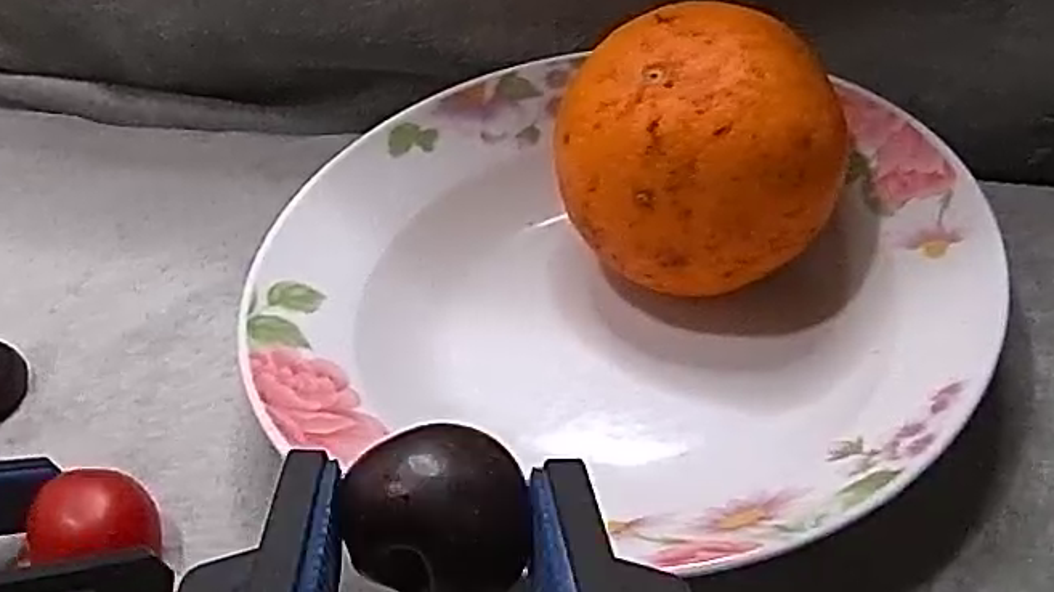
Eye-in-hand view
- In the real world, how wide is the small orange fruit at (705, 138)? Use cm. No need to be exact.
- 7 cm
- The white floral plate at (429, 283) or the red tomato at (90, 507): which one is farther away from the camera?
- The white floral plate
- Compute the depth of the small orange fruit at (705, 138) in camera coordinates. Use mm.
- 208 mm
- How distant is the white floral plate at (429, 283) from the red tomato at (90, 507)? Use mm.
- 106 mm
